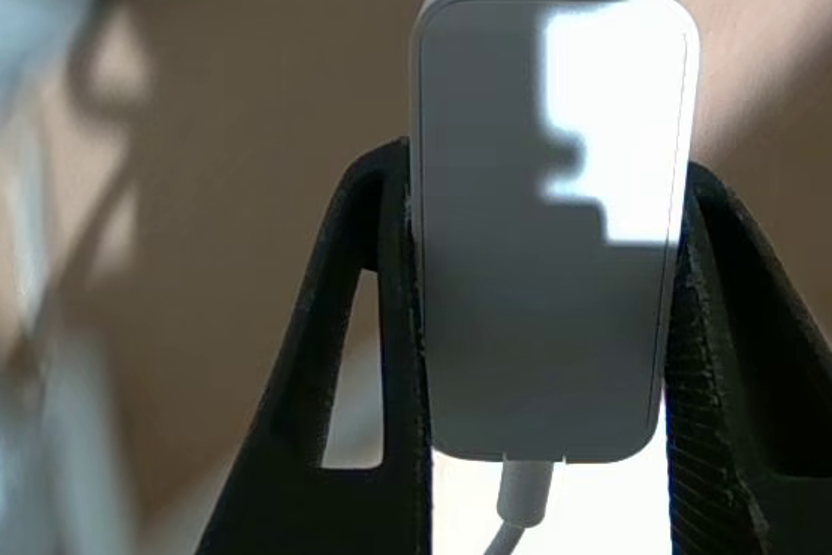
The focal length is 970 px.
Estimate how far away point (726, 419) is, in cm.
8.4
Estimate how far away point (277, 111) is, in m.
0.297
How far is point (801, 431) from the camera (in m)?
0.087
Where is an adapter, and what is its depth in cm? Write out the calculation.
Pixel: (554, 192)
Endpoints: (410, 192), (684, 198)
Apparent size = sqrt((684 - 410)^2 + (198 - 192)^2) = 274 px
True size ≈ 2.9 cm
Distance from the camera = focal length * true size / apparent size = 970 * 2.9 / 274 = 10.3 cm
